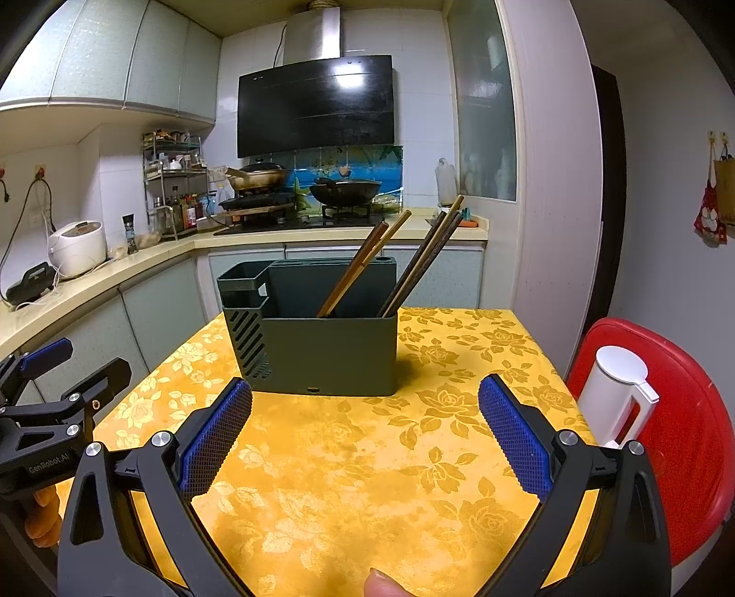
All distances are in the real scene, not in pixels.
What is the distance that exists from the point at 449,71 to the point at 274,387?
67.20 inches

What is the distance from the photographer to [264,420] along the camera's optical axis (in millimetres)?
309

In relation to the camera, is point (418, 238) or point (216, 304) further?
point (216, 304)

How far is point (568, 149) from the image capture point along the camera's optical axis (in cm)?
56.1

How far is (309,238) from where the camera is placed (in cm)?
100.9

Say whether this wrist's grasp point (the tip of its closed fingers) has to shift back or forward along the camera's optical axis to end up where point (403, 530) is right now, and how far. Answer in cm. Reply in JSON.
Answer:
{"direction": "forward", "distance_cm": 5.0}

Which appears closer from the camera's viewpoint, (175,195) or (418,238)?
(418,238)

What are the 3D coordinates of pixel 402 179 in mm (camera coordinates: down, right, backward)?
(-655, 204, -1414)

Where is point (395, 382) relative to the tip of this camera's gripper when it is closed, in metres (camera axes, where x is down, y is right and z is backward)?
(0.074, 0.042, -0.246)

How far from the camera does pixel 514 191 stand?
2.280 ft

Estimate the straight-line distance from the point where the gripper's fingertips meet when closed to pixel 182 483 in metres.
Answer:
0.092

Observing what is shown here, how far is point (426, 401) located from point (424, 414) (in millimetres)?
25

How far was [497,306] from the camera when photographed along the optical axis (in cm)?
86.5

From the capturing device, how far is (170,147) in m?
1.074

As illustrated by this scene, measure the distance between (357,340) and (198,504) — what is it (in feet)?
0.833

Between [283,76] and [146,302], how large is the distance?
1.278 m

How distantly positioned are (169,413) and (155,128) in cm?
151.0

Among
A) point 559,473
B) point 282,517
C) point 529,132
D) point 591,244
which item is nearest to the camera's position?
point 559,473

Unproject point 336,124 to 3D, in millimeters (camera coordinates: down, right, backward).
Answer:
(-884, -139, -1207)

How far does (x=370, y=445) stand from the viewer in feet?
0.907

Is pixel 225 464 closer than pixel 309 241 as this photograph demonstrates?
Yes

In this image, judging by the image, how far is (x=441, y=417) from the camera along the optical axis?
30.8cm

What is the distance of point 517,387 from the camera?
343 mm

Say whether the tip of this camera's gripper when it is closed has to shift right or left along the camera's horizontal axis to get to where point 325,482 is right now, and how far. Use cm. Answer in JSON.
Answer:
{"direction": "left", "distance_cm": 3.9}

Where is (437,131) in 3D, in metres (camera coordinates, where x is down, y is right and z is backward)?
(-0.917, 0.393, -1.291)

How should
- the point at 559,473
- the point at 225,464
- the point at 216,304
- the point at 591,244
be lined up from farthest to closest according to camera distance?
the point at 216,304 → the point at 591,244 → the point at 225,464 → the point at 559,473

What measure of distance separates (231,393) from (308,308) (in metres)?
0.260
